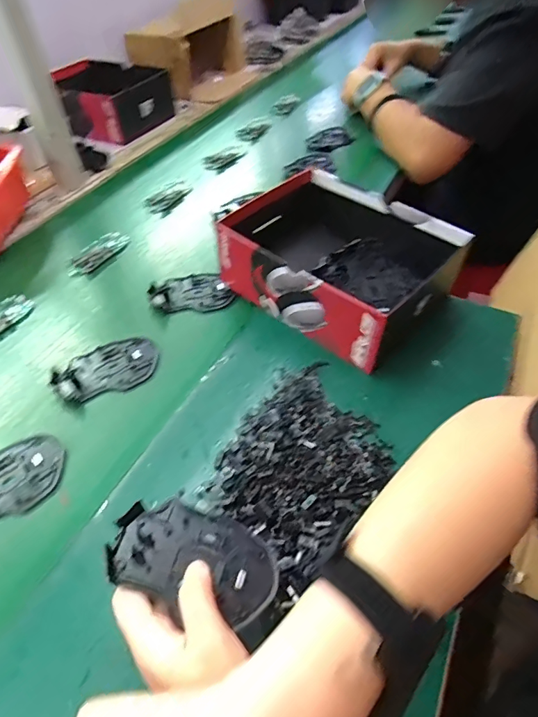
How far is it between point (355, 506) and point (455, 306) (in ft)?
0.91

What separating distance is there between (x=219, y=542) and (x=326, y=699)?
143mm

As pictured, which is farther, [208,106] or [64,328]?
[208,106]

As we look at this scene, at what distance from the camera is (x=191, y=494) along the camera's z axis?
1.339 ft

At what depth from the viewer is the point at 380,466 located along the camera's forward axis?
1.369 feet

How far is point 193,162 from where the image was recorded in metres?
0.86

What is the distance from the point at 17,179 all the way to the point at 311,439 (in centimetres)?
60.4

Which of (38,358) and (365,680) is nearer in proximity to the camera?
(365,680)

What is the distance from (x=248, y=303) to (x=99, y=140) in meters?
0.58

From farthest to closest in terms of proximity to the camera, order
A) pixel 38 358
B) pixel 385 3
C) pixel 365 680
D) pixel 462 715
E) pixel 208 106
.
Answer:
pixel 385 3 > pixel 208 106 > pixel 38 358 > pixel 462 715 > pixel 365 680

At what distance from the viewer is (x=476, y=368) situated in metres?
0.51

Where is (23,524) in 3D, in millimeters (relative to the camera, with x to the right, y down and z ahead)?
(-217, 147, 401)

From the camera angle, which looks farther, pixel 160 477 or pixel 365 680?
pixel 160 477

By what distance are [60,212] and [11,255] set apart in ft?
0.39

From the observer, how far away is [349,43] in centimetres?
189.6

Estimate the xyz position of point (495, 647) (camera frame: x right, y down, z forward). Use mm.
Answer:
(213, 271, 425)

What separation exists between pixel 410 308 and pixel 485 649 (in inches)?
13.63

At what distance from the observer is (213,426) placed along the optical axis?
455 millimetres

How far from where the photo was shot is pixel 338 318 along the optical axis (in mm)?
478

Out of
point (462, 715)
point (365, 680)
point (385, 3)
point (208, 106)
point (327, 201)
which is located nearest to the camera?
point (365, 680)

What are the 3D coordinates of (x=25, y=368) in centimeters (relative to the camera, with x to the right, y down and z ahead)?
(-27.7, 1.1, 51.5)

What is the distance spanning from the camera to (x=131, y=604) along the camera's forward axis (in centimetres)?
29.5

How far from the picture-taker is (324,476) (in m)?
0.41
